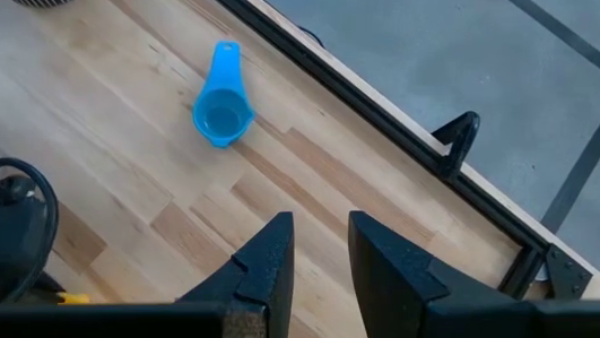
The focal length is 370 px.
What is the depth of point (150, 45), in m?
0.474
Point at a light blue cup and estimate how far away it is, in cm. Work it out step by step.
Location: (222, 107)
Edges: (196, 100), (244, 89)
Span in pixels = √((244 - 196)² + (100 - 89)²) = 49 px
Real span ≈ 5.8 cm
Distance = focal length · real span / span in pixels = 370 · 5.8 / 49 = 43.8 cm
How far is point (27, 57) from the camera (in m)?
0.454
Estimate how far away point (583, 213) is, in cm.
142.1
